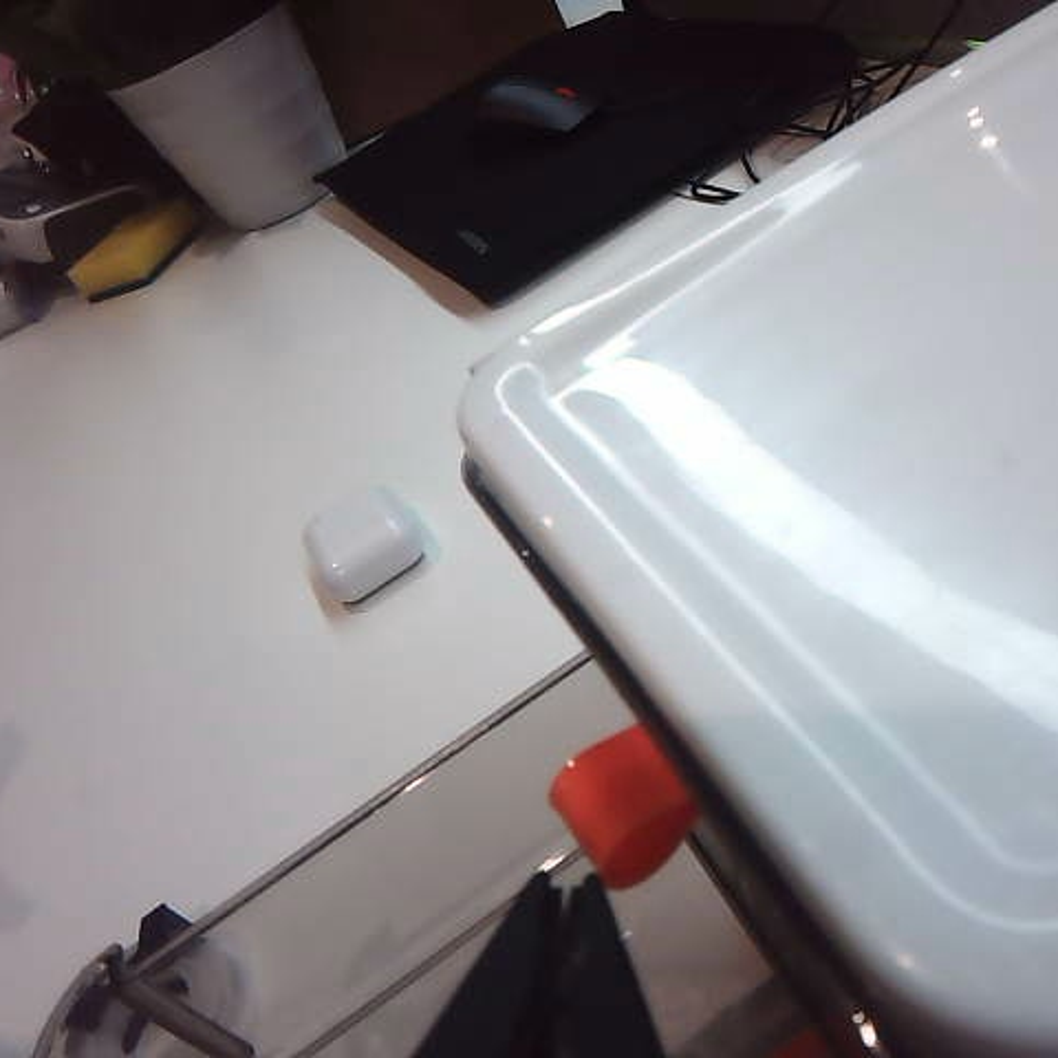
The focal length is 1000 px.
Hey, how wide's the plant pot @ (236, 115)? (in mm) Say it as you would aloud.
one hundred thirty-five millimetres
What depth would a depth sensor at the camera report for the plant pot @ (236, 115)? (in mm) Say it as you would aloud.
seven hundred ninety-three millimetres
